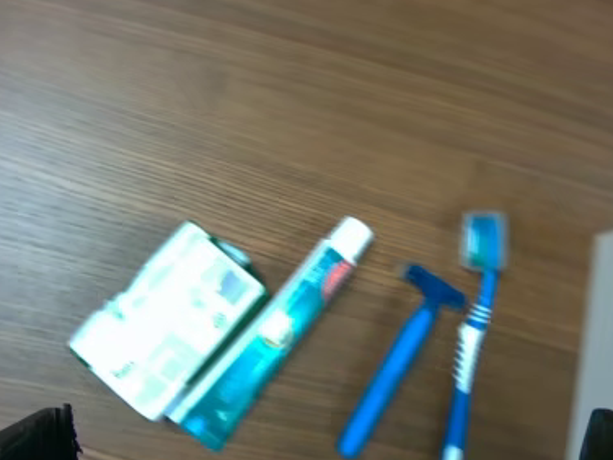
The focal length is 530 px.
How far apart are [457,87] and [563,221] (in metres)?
0.111

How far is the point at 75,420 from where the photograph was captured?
0.273m

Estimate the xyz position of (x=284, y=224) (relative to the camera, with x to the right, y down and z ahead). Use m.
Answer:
(-0.012, -0.003, 0.310)

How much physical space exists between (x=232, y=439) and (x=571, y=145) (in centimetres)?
28.3

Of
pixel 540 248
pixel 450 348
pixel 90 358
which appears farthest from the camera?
pixel 540 248

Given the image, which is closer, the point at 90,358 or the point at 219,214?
the point at 90,358

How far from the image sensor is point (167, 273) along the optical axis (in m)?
0.268

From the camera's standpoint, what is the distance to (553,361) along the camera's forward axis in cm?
31.5

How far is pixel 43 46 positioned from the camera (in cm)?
31.3

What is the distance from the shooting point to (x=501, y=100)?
0.348 meters

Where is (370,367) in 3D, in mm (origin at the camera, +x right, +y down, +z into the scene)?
(37, 79, 299)

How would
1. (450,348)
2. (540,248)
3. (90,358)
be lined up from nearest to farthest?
(90,358), (450,348), (540,248)

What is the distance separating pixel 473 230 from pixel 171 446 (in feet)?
0.685

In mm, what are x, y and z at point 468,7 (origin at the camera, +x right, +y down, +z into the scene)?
(111, -151, 359)

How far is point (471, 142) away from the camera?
0.338 metres

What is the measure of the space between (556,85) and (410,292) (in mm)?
181

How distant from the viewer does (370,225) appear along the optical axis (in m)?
0.317

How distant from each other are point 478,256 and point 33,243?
0.250 metres

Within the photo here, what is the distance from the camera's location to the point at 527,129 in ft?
1.135

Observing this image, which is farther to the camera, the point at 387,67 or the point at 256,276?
the point at 387,67

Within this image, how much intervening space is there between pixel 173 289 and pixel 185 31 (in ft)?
0.529

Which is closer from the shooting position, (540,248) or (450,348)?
(450,348)

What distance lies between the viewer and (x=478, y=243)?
0.313 meters
